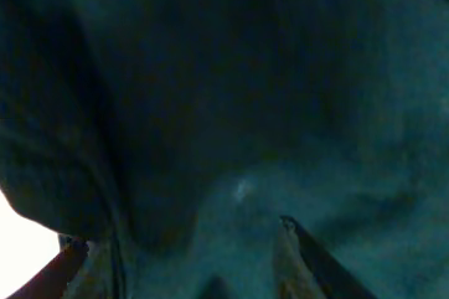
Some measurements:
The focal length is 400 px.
* **alignment offset from the tool axis to the dark garment at [236, 53]:** Right by 13 millimetres and up by 31 millimetres
* **TCP approach distance the dark garment at [236, 53]:** 52 millimetres
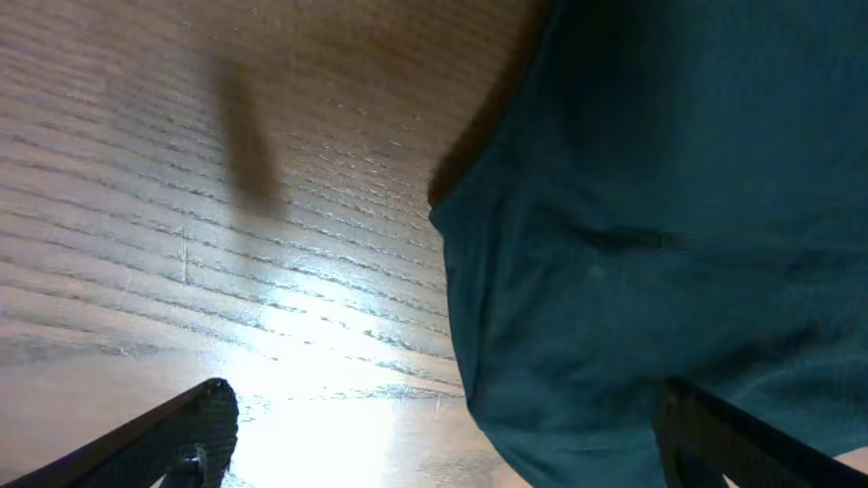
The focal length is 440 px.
* **alignment offset from the tool axis to the garment at [648, 218]:** Right by 79 millimetres and up by 9 millimetres
* **TCP approach distance the garment at [648, 218]:** 81 millimetres
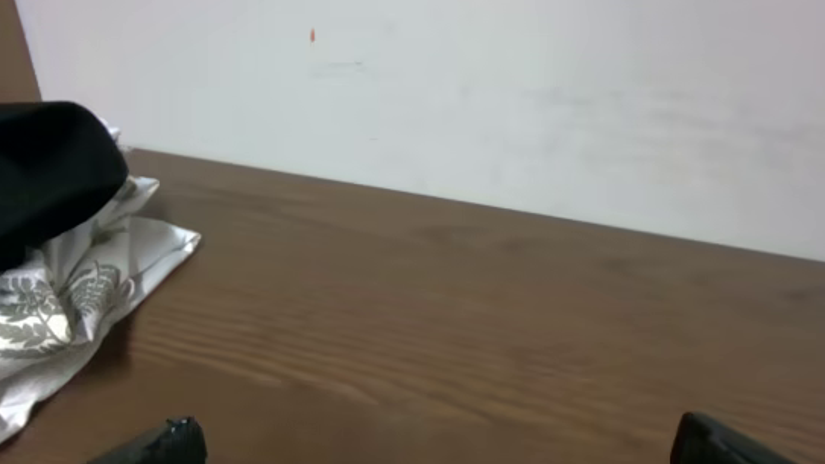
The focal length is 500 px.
* **TCP approach distance the dark garment at [34, 166]:** 206 millimetres
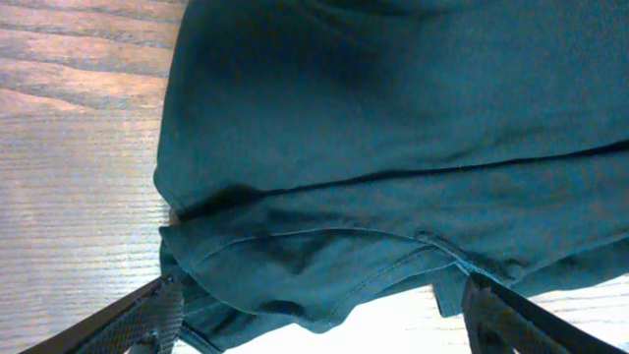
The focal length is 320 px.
* **TCP approach distance the dark garment at [394, 155]:** 109 millimetres
